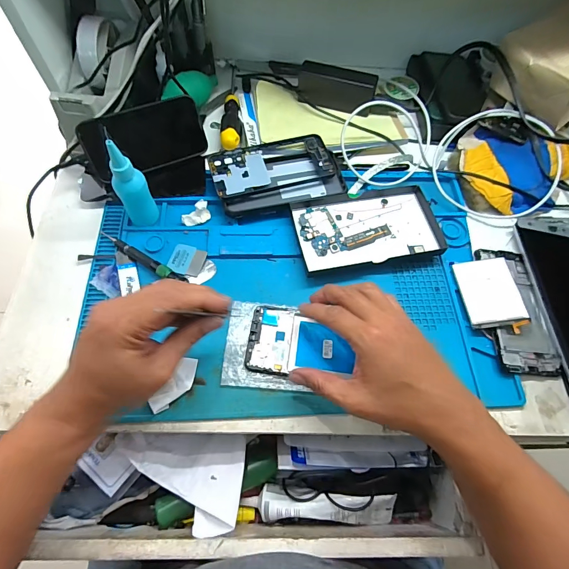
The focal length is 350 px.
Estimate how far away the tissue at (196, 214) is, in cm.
45.0
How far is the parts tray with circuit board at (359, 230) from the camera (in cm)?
45.0
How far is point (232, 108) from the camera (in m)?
0.529
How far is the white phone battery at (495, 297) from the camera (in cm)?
41.6
